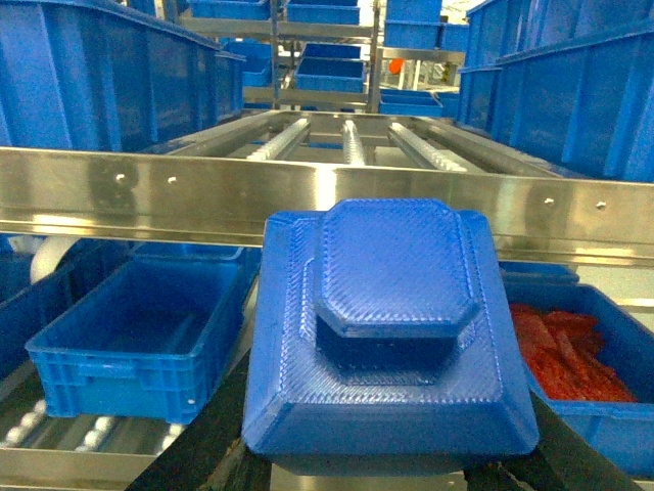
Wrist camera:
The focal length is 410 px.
pixel column 248, row 449 or pixel column 612, row 433 farther away: pixel column 612, row 433
pixel column 91, row 416 or pixel column 589, row 217 farther away: pixel column 91, row 416
pixel column 181, row 53 or pixel column 550, row 375 farther away: pixel column 550, row 375
